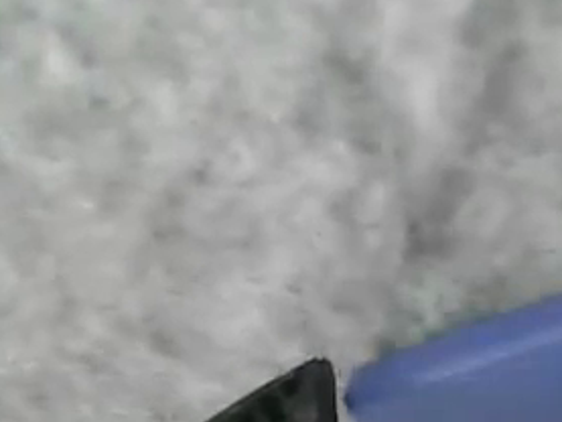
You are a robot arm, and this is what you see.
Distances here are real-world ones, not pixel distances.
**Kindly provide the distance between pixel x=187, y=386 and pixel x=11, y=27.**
5.6 cm

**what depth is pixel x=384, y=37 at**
Close to 10.0 cm.

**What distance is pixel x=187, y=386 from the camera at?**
It's 13.8 cm away.

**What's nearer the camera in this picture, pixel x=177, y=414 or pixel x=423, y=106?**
pixel x=423, y=106

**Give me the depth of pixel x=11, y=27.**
That's 11.6 cm.

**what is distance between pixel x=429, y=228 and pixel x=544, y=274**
About 1.5 cm, straight-line.

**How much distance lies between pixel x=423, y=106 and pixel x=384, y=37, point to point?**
Around 0.9 cm, point to point.

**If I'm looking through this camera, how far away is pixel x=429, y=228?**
About 11.1 cm.

